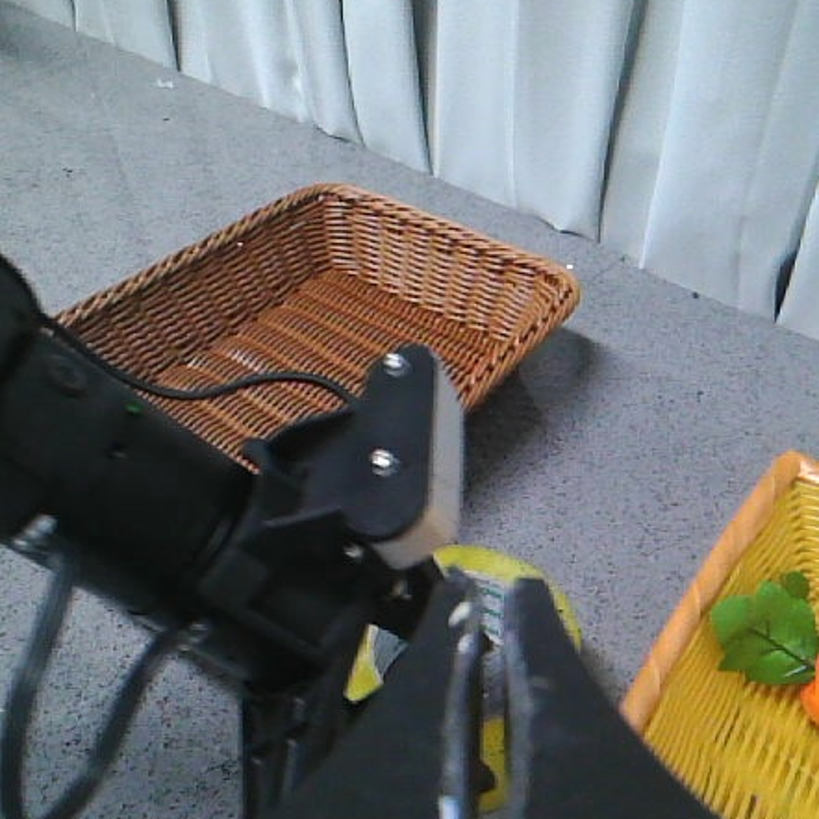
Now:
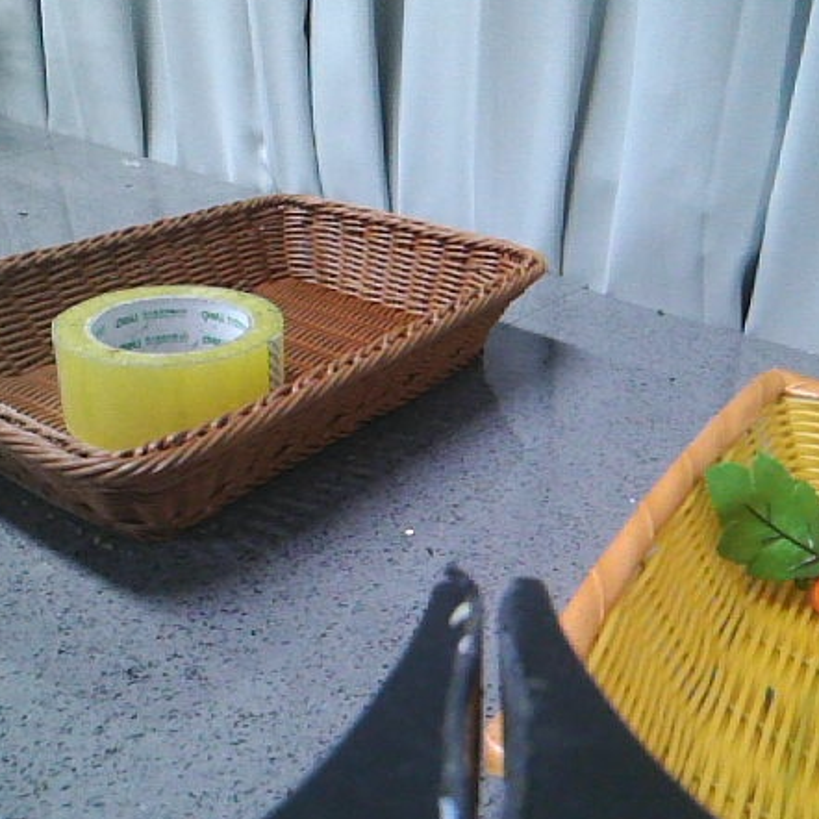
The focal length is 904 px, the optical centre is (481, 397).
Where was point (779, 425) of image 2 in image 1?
[790, 511]
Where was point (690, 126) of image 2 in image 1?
[733, 132]
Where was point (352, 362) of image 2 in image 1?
hidden
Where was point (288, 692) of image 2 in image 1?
hidden
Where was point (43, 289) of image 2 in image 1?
[108, 332]
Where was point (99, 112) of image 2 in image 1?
[127, 19]
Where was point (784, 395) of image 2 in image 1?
[797, 481]
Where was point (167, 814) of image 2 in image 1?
out of view
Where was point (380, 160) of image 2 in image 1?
[417, 102]
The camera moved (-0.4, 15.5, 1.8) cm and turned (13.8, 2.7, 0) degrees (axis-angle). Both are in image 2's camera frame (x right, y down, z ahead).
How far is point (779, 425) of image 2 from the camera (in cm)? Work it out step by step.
Same point in image 1: (790, 511)
Lens distortion: small
Corrected for the turn = (790, 511) rotated by (-13.8, -2.7, 0) degrees = (760, 740)
Disparity in y = 740 − 425 = 315 px
Pixels from centre = 740 − 397 = 343 px
Depth = (focal length × move down − pixels from centre × move ahead) ÷ disparity = (904 × 15.5 − 343 × 1.8) ÷ 315 = (14012 − 617.4) ÷ 315 = 13394.6 ÷ 315 = 42.5 cm
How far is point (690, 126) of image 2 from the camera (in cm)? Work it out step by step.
Same point in image 1: (733, 132)
Lens distortion: small
Corrected for the turn = (733, 132) rotated by (-13.8, -2.7, 0) degrees = (679, 359)
Disparity in y = 359 − 126 = 233 px
Pixels from centre = 359 − 397 = -38 px
Depth = (focal length × move down − pixels from centre × move ahead) ÷ disparity = (904 × 15.5 − (-38) × 1.8) ÷ 233 = (14012 − (-68.4)) ÷ 233 = 14080.4 ÷ 233 = 60.4 cm
